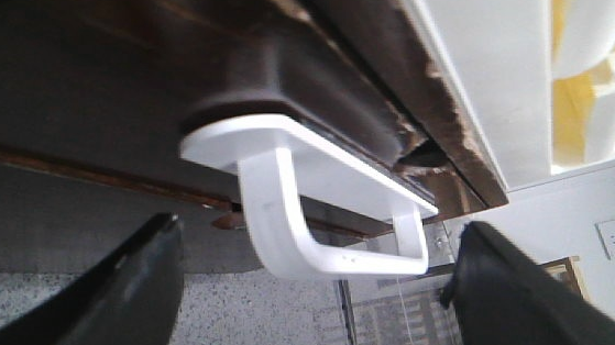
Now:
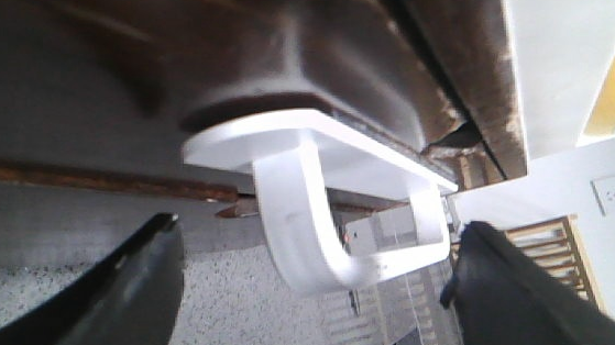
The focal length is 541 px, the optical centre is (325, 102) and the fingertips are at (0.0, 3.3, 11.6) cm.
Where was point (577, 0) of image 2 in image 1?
[492, 29]
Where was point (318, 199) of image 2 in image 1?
[290, 193]
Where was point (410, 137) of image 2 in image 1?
[379, 152]
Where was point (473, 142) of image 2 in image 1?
[442, 161]
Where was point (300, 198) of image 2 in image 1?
[275, 191]
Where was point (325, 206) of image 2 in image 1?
[296, 200]
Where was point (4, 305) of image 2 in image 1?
[19, 308]
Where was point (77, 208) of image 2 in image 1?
[89, 205]
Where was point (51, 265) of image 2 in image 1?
[62, 272]
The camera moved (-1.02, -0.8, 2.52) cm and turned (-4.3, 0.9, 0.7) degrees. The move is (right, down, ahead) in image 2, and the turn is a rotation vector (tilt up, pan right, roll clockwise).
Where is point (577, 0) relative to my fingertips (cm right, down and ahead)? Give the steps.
Same point in image 1: (492, 29)
Lens distortion: small
Corrected for the turn = (492, 29) rotated by (4.3, -0.9, -0.7) degrees = (484, -14)
Parallax in x = 484 - 577 = -93 px
Pixels from centre = 484 - 325 = 159 px
Depth = (focal length × move right - pixels from centre × move ahead) / parallax = (541 × (-1.02) - 159 × 2.52) / (-93) = (-551.82 - 400.68) / (-93) = -952.5 / (-93) = 10.2 cm
Right of the camera = (x - centre x) × depth / focal length = (577 - 325) × 10.2 / 541 = 4.8 cm
Down from the camera = (y - centre y) × depth / focal length = (0 - 102) × 10.2 / 541 = -1.9 cm
Offset = (right, down, depth) - fingertips = (4.8, -1.9, 10.2) - (0.0, 3.3, 11.6) = (4.8, -5.2, -1.4) cm
Between the fingers? no
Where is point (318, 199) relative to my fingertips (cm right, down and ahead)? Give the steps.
Same point in image 1: (290, 193)
Lens distortion: small
Corrected for the turn = (290, 193) rotated by (4.3, -0.9, -0.7) degrees = (283, 152)
Parallax in y = 152 - 199 = -47 px
Pixels from centre = 152 - 102 = 50 px
Depth = (focal length × move down - pixels from centre × move ahead) / parallax = (541 × (-0.8) - 50 × 2.52) / (-47) = (-432.8 - 126) / (-47) = -558.8 / (-47) = 11.9 cm
Right of the camera = (x - centre x) × depth / focal length = (318 - 325) × 11.9 / 541 = -0.2 cm
Down from the camera = (y - centre y) × depth / focal length = (199 - 102) × 11.9 / 541 = 2.1 cm
Offset = (right, down, depth) - fingertips = (-0.2, 2.1, 11.9) - (0.0, 3.3, 11.6) = (-0.2, -1.2, 0.3) cm
Between the fingers? maybe
